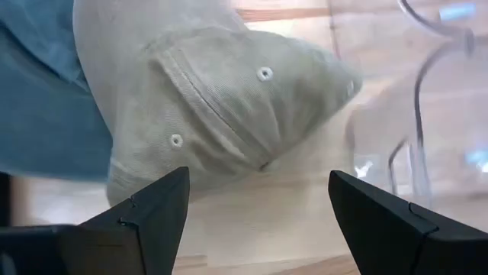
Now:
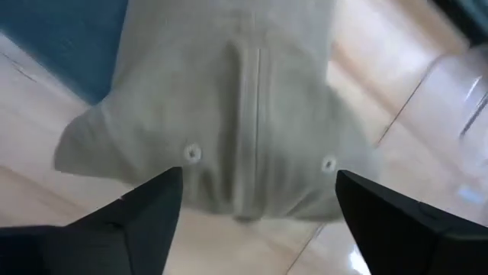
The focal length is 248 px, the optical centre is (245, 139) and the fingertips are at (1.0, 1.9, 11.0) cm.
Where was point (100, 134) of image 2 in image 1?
[122, 177]
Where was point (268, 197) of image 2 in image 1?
[249, 130]
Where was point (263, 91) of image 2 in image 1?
[186, 66]
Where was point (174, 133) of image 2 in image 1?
[156, 138]
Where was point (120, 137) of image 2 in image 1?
[132, 169]
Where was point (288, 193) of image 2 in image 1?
[258, 115]
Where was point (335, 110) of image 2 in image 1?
[245, 40]
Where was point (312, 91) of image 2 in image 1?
[221, 43]
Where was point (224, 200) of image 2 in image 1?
[222, 154]
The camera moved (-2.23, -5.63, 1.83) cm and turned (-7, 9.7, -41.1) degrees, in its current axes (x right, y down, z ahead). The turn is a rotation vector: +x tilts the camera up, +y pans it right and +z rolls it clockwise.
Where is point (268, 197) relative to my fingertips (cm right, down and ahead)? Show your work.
Match in image 1: (249, 130)
Lens distortion: small
Corrected for the turn = (249, 130) rotated by (7, -9.7, 41.1) degrees = (226, 92)
Disparity in y = 92 - 197 = -105 px
Pixels from centre = 92 - 139 = -47 px
Depth = (focal length × move down - pixels from centre × move ahead) / disparity = (248 × (-5.63) - (-47) × 1.83) / (-105) = (-1396.24 - (-86.01)) / (-105) = -1310.23 / (-105) = 12.5 cm
Right of the camera = (x - centre x) × depth / focal length = (268 - 245) × 12.5 / 248 = 1.2 cm
Down from the camera = (y - centre y) × depth / focal length = (197 - 139) × 12.5 / 248 = 2.9 cm
From the fingertips = (right, down, depth) - fingertips = (1.2, 2.9, 12.5) - (1.0, 1.9, 11.0) = (0.2, 1.0, 1.5) cm
Between the fingers? maybe
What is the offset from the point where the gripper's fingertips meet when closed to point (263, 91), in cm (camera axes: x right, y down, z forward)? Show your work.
Match in image 1: (186, 66)
Lens distortion: small
Corrected for the turn = (186, 66) rotated by (7, -9.7, 41.1) degrees = (220, -8)
Disparity in y = -8 - 91 = -99 px
Pixels from centre = -8 - 139 = -147 px
Depth = (focal length × move down - pixels from centre × move ahead) / disparity = (248 × (-5.63) - (-147) × 1.83) / (-99) = (-1396.24 - (-269.01)) / (-99) = -1127.23 / (-99) = 11.4 cm
Right of the camera = (x - centre x) × depth / focal length = (263 - 245) × 11.4 / 248 = 0.8 cm
Down from the camera = (y - centre y) × depth / focal length = (91 - 139) × 11.4 / 248 = -2.2 cm
From the fingertips = (right, down, depth) - fingertips = (0.8, -2.2, 11.4) - (1.0, 1.9, 11.0) = (-0.2, -4.1, 0.4) cm
Between the fingers? no
